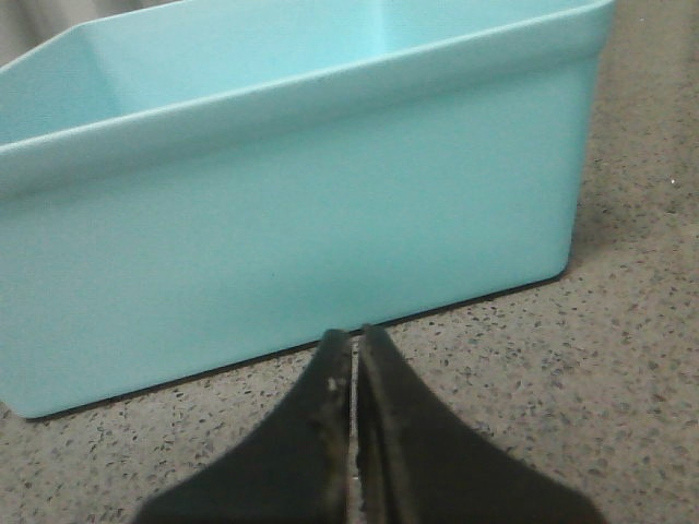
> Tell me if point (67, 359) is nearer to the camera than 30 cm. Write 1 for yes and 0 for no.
1
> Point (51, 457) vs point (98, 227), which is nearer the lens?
point (98, 227)
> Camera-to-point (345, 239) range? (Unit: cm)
18.0 cm
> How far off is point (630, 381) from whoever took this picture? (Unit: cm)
17.1 cm
